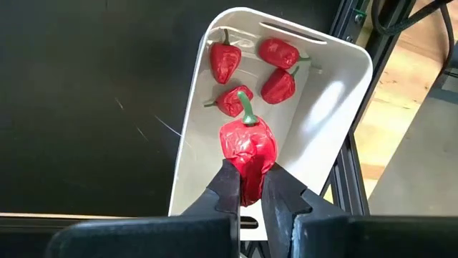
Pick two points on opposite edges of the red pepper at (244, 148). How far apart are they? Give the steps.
True size ≈ 2.2 cm
Edges: (224, 156), (274, 138)
Apparent size = √((274 − 224)² + (156 − 138)²) = 53 px
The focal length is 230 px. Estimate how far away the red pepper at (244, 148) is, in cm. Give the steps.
Depth = focal length × true size / apparent size = 230 × 2.2 / 53 = 9.5 cm
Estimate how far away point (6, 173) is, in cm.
23.3
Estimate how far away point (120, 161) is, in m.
0.256
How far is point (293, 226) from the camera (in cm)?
6.1
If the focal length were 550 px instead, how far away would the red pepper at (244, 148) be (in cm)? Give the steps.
Depth = focal length × true size / apparent size = 550 × 2.2 / 53 = 22.8 cm
